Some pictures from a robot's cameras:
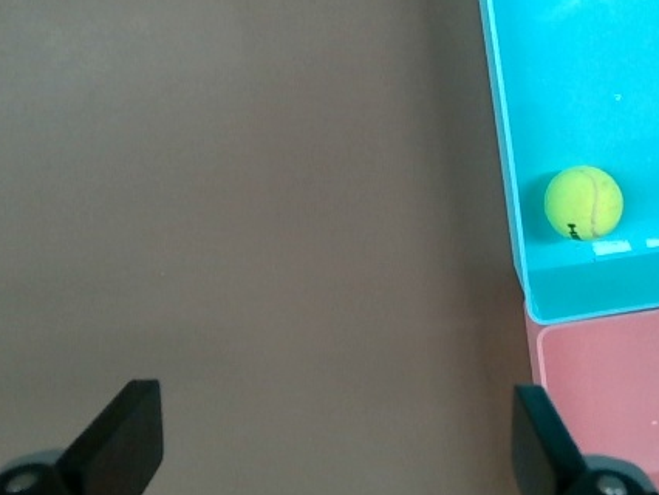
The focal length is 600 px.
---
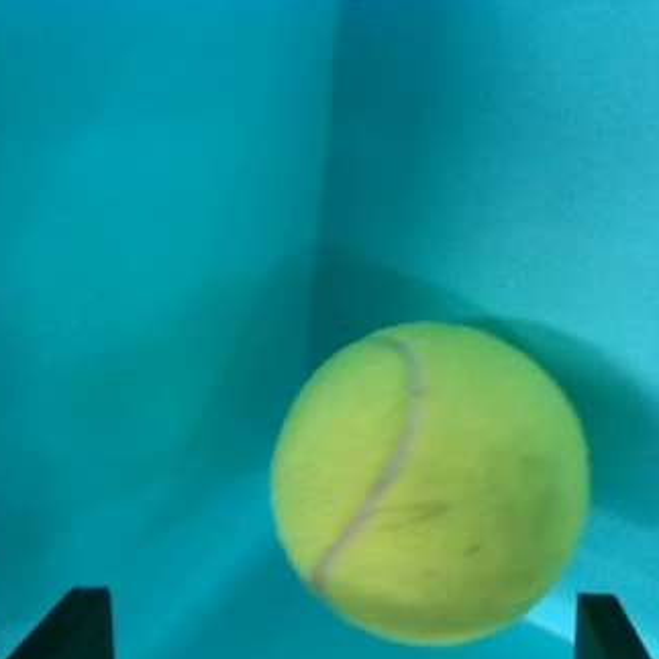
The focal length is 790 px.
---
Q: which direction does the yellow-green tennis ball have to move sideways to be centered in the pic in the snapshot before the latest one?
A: Left
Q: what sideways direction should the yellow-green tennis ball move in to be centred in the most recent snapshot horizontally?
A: Left
